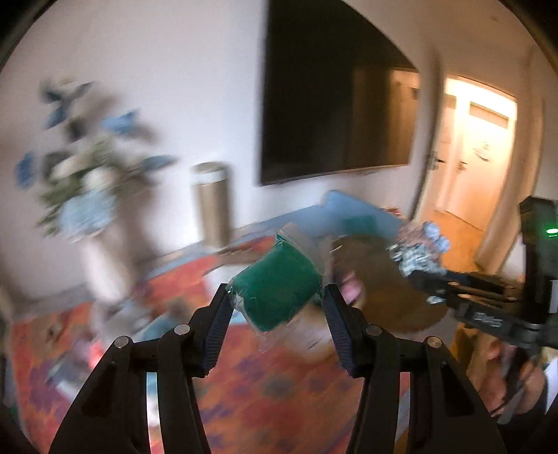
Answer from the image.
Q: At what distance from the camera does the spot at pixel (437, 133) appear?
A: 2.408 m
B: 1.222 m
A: B: 1.222 m
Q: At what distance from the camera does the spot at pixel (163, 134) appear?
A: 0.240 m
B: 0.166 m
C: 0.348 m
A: C: 0.348 m
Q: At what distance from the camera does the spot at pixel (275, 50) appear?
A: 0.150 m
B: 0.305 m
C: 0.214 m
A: B: 0.305 m
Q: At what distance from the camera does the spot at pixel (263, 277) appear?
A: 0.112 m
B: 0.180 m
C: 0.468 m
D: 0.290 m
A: A: 0.112 m
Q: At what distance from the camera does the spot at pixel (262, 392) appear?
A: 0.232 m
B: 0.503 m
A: A: 0.232 m
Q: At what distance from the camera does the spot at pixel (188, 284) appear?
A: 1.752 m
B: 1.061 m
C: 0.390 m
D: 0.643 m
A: C: 0.390 m
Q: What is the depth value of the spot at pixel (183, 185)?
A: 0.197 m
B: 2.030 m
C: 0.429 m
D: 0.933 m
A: C: 0.429 m
